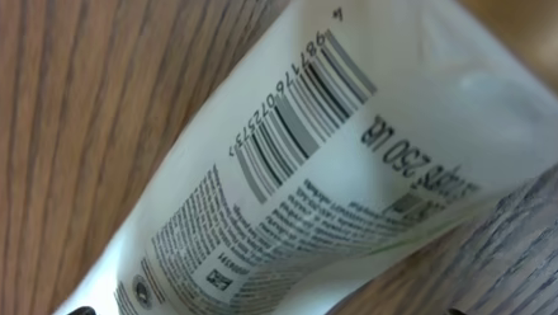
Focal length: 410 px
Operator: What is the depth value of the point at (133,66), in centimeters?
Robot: Looks like 11.8 centimeters.
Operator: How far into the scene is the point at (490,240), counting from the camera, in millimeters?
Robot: It's about 108 millimeters away.
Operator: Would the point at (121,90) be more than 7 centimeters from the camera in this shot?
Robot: yes
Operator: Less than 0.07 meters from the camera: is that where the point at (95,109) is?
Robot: no
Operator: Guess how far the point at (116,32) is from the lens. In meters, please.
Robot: Roughly 0.116 meters from the viewpoint.
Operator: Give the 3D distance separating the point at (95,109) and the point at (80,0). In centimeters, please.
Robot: Best guess: 3.1 centimeters.
